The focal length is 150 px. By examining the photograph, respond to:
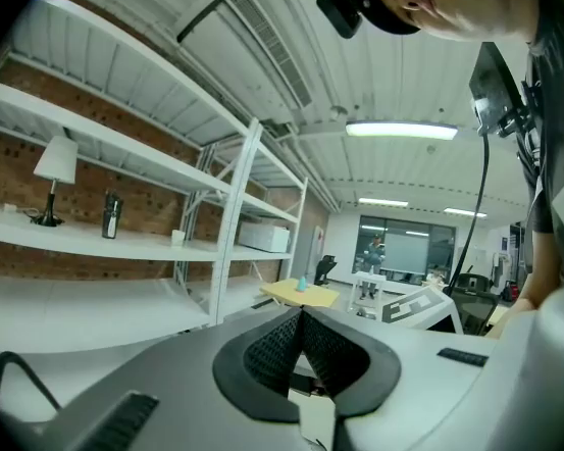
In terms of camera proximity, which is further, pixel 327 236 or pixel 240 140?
pixel 327 236

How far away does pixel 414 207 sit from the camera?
417.3cm

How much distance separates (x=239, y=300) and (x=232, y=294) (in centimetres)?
13.9

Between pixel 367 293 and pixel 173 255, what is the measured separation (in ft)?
15.171

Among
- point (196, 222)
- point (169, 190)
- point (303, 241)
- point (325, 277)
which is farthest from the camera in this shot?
point (325, 277)

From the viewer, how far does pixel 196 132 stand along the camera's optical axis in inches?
43.80

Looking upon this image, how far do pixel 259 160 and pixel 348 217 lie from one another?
4.890 metres

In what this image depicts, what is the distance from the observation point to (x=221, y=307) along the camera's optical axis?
39.90 inches

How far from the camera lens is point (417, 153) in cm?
193.0

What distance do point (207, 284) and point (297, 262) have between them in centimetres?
171.2

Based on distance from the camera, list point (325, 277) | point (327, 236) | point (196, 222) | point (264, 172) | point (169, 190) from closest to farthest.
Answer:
point (169, 190) → point (196, 222) → point (264, 172) → point (325, 277) → point (327, 236)

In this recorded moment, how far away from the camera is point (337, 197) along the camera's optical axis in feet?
17.050

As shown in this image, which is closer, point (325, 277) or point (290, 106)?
point (290, 106)

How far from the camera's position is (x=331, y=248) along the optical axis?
555.0cm

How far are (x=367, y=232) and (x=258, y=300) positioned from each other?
511.9 cm

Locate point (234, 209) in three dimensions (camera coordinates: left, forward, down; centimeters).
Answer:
(33.4, 105.6, -11.0)

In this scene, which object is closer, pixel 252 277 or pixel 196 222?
pixel 196 222

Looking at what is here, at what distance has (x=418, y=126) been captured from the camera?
1.079 m

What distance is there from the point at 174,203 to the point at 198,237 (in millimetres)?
428

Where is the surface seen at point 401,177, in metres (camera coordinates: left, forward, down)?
(-2.655, 2.797, -1.118)

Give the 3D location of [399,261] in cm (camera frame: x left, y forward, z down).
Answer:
(-418.6, 453.6, 130.3)

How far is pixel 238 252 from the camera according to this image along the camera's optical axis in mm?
1170

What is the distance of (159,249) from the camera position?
0.650 m
